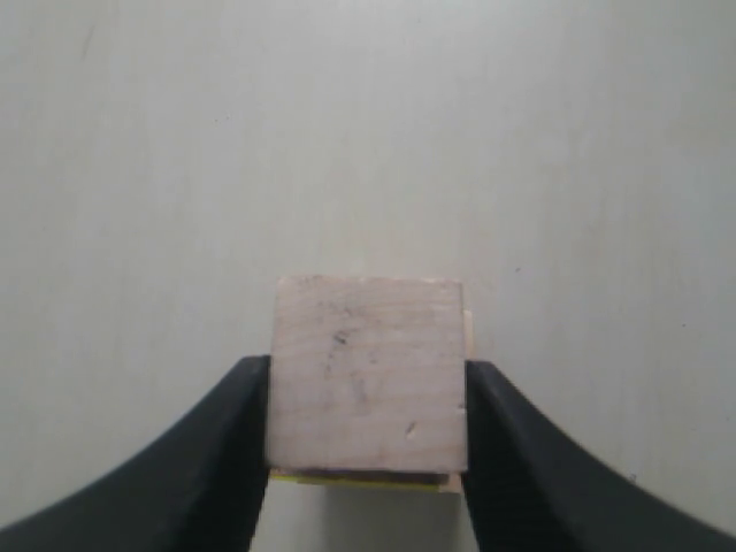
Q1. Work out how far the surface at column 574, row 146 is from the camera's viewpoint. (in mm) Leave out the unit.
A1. 377

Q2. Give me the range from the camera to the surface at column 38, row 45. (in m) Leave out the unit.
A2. 0.446

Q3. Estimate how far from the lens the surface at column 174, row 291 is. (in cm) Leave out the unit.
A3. 37.4

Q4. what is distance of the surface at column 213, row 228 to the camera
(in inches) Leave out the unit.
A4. 15.1

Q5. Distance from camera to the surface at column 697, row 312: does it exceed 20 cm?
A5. yes

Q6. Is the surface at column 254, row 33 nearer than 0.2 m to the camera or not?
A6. no

